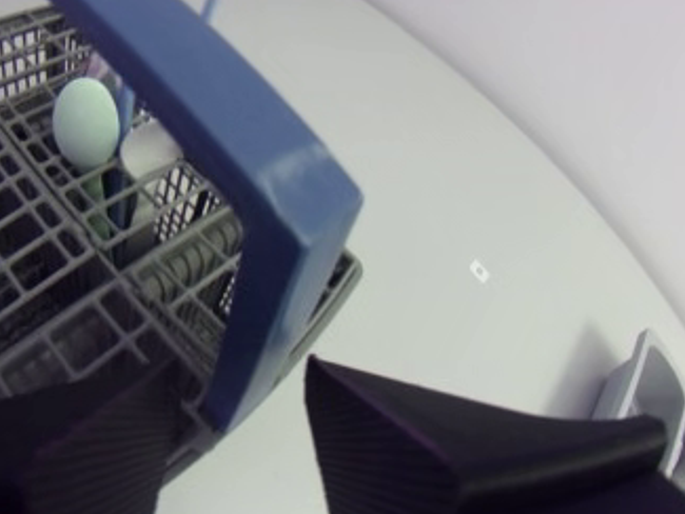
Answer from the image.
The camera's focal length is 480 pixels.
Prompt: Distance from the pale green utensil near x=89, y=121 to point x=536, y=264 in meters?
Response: 0.400 meters

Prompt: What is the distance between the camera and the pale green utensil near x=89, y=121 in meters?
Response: 0.153 meters

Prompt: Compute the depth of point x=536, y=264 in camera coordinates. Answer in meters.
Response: 0.434 meters

